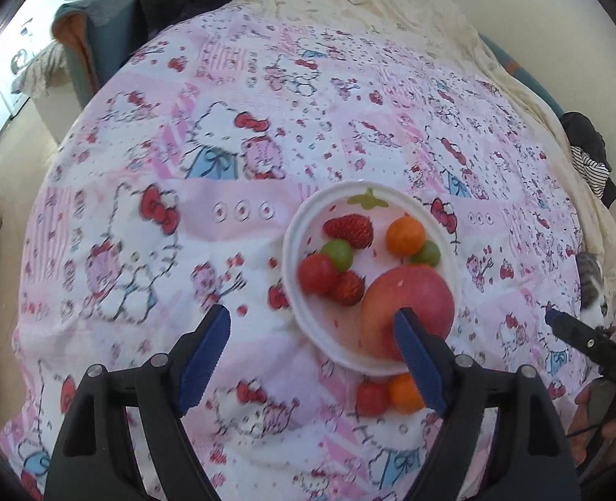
Out of the point at (239, 148) and the point at (383, 372), which one is the farther away? -> the point at (239, 148)
What's the z-distance of the point at (385, 374) from the camera? A rough figure will do. -> about 19 cm
Measure the point at (383, 372) to the point at (423, 49), straight line. A rough figure will do. -> about 105 cm
